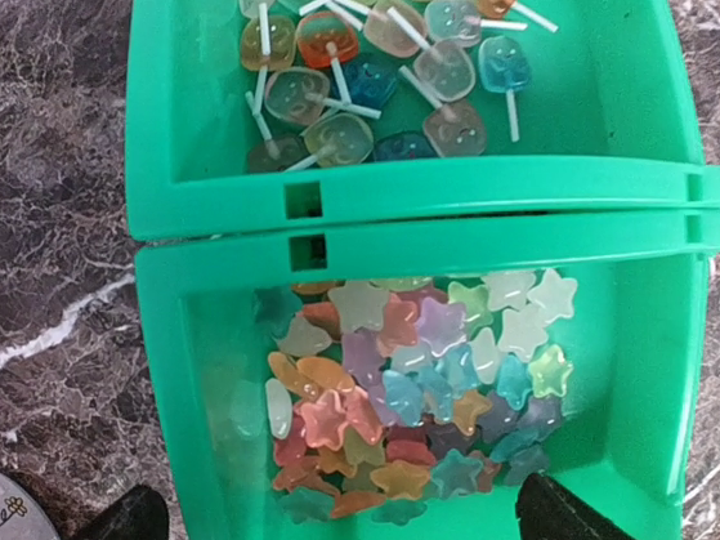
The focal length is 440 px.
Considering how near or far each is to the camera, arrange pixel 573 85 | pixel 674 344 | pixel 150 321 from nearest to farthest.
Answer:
pixel 150 321 → pixel 674 344 → pixel 573 85

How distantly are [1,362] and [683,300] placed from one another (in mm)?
282

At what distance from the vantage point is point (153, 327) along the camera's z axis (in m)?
0.084

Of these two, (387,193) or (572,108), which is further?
(572,108)

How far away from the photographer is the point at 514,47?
0.149m

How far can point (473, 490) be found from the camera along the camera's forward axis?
0.529 ft

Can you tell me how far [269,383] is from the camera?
0.147m

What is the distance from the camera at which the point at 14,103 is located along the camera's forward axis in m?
0.148

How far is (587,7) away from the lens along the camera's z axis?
0.491ft

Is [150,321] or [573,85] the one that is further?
[573,85]

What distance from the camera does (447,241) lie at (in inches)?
3.41

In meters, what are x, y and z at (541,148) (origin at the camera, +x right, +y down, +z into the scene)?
(0.070, -0.046, 0.155)

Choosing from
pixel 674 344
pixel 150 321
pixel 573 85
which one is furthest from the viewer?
pixel 573 85

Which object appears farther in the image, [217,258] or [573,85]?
[573,85]

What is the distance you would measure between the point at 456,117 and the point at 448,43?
29mm

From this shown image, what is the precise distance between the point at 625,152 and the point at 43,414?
0.273 metres

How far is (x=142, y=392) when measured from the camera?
160 millimetres

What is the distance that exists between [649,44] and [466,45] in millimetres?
70

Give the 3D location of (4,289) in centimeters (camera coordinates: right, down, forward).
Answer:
(-15.9, 0.8, 15.4)

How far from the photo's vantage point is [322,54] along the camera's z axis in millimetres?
144

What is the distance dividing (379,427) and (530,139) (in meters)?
0.119

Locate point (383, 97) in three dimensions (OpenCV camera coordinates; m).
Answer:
(0.009, -0.060, 0.147)

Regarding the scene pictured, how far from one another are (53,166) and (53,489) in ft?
0.501
